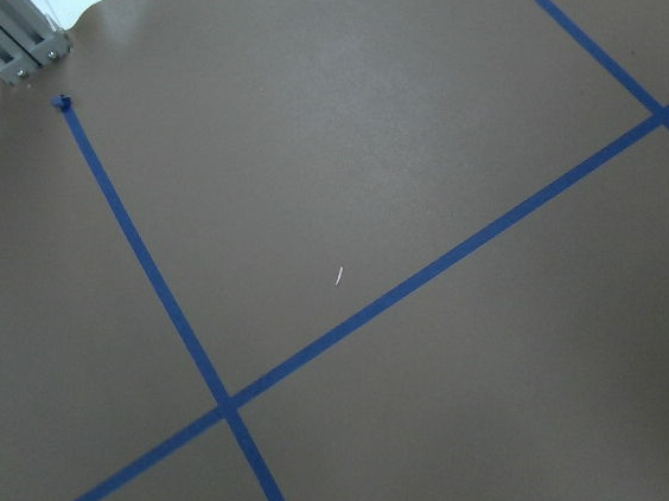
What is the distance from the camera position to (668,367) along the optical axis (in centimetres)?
35.4

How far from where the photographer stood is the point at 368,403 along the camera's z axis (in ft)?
1.252

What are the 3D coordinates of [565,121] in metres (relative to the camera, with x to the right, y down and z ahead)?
(0.180, -0.101, 0.423)

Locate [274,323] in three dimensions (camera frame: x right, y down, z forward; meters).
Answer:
(-0.045, 0.055, 0.413)

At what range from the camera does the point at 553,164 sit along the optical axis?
413 mm

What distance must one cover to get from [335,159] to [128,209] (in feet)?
0.587

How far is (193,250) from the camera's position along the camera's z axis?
0.445m

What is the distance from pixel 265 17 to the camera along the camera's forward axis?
20.00 inches

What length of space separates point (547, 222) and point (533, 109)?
0.314 feet

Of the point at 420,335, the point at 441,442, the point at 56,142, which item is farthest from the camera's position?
the point at 56,142

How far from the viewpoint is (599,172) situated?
405 mm

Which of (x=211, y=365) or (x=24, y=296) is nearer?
(x=211, y=365)

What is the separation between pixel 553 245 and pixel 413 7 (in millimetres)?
245

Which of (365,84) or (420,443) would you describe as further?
(365,84)

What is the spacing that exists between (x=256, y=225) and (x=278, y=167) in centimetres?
5.3

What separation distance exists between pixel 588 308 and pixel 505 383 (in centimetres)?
7.9

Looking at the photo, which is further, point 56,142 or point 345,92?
point 56,142

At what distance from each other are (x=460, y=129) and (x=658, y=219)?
0.524ft

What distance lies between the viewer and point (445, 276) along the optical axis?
15.78 inches

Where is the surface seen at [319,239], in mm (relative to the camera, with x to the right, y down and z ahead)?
(-11, -8, 428)

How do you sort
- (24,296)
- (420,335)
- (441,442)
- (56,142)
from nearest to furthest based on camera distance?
1. (441,442)
2. (420,335)
3. (24,296)
4. (56,142)

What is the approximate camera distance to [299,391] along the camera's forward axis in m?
0.393

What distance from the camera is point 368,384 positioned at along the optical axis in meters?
0.386
